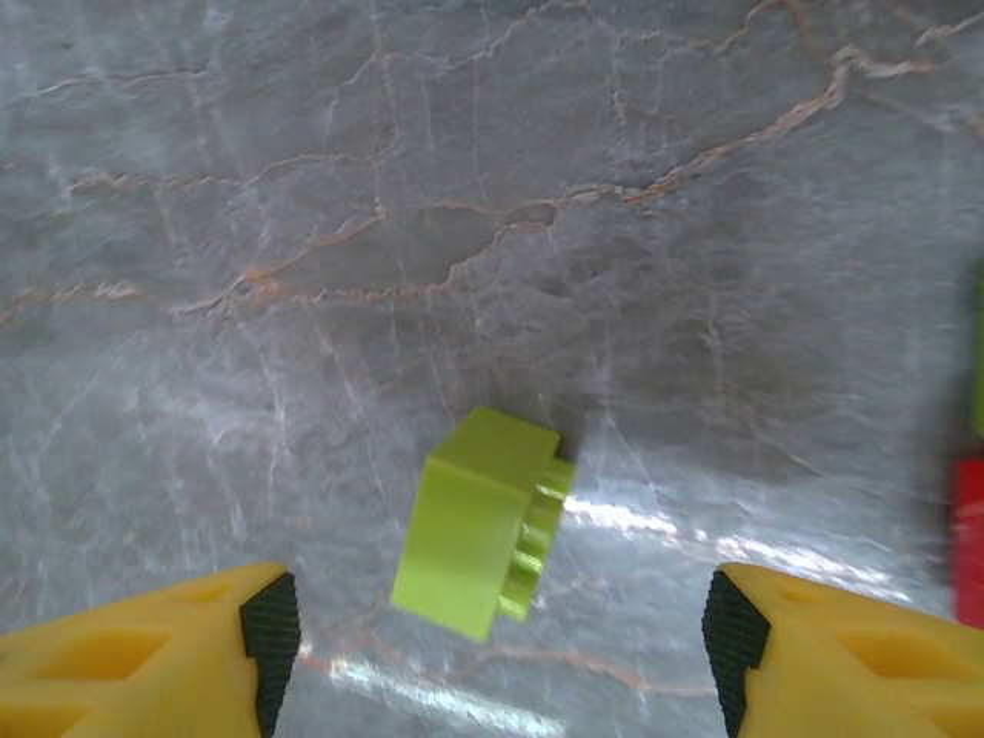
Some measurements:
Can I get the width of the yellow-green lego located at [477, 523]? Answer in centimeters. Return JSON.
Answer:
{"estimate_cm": 2.5}
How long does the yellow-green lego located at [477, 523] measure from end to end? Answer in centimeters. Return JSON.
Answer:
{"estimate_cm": 4.2}
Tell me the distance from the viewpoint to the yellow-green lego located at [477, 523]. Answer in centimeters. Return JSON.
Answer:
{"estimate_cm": 10.2}
